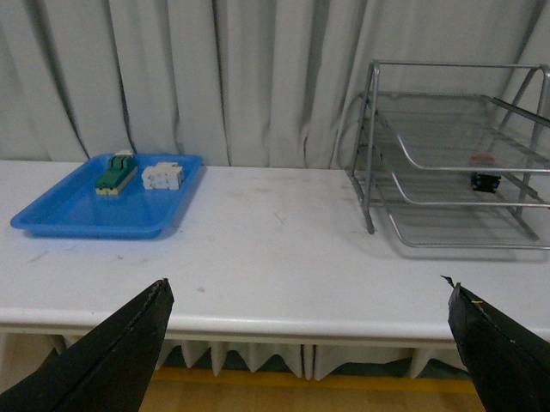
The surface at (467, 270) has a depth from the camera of 509 millimeters.
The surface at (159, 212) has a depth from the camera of 636 millimeters.
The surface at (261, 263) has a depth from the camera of 517 millimeters.
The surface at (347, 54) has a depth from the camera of 646 millimeters.
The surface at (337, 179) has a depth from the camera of 762 millimeters.
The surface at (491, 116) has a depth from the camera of 659 millimeters.
